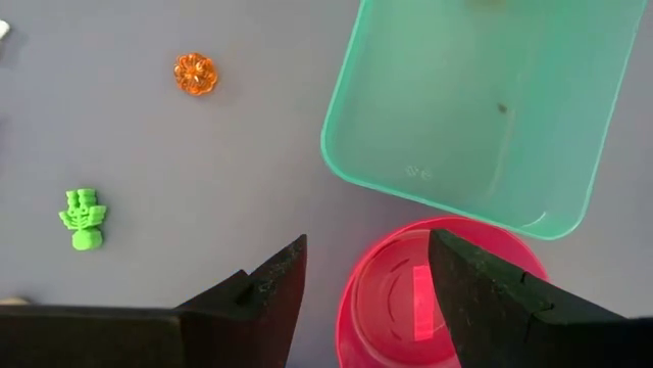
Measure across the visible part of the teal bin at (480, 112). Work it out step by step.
Physical size ≈ 14.2 cm
Opposite edges: (348, 48), (609, 124)
Apparent size = √((609 − 348)² + (124 − 48)²) = 272 px
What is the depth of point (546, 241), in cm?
22.3
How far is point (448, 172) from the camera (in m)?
0.215
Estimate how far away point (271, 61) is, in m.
0.203
